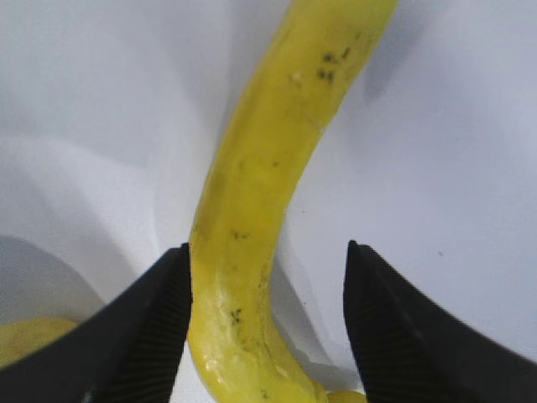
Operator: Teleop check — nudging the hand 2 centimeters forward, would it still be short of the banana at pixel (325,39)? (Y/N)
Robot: Y
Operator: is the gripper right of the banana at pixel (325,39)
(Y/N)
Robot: N
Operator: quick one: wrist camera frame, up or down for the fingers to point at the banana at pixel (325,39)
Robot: Up
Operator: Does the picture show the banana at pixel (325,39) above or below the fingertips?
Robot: Above
